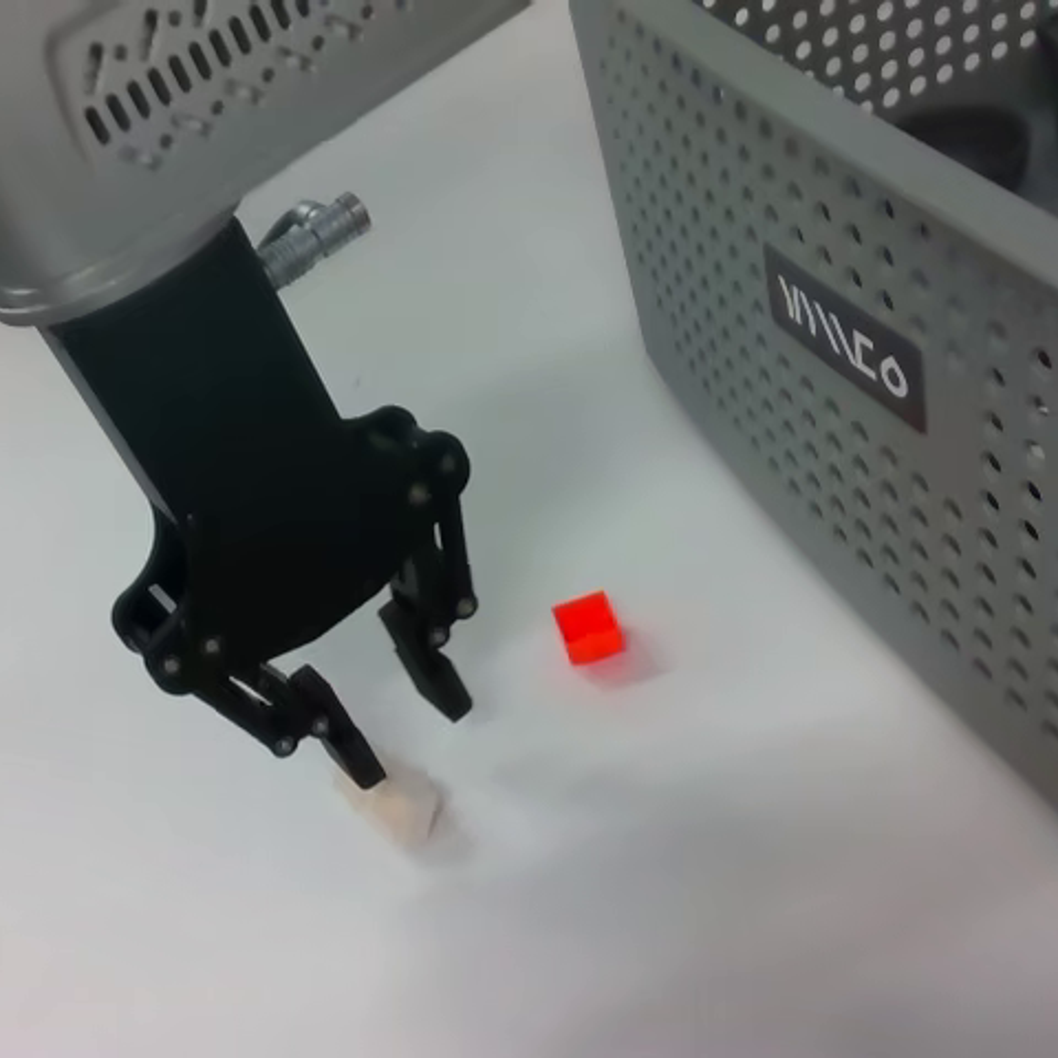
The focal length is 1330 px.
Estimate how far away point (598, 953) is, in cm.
31.8
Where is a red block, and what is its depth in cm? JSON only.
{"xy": [591, 631], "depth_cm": 36.8}
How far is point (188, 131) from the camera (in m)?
0.203
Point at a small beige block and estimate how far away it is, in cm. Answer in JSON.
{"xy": [402, 812], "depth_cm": 34.6}
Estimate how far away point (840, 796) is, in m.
0.327
